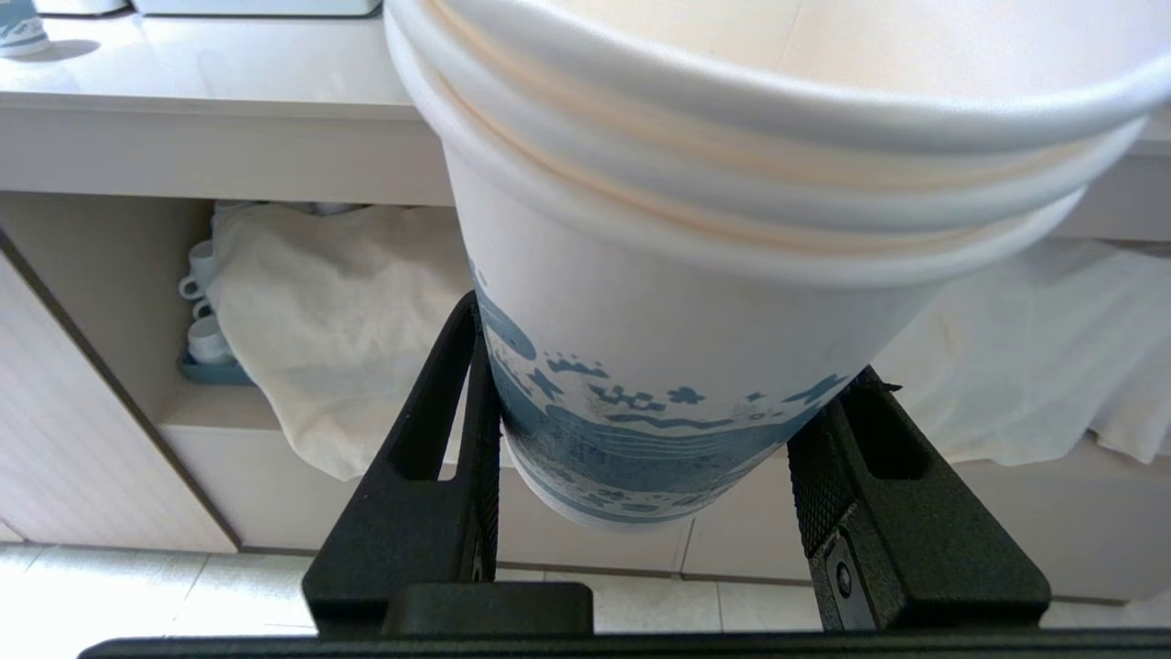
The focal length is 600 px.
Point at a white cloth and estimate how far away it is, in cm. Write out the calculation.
Position in the image: (339, 286)
Edge pixels: (337, 477), (341, 214)
Size in the image = √((341 − 337)² + (477 − 214)²) = 263 px
Actual size ≈ 38.7 cm
Distance from the camera = focal length × actual size / size in the image = 600 × 38.7 / 263 = 88.3 cm
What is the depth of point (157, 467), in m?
0.907
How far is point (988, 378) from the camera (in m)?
0.795
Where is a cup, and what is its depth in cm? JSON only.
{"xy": [201, 257], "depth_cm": 88.2}
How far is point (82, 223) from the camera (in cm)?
73.1
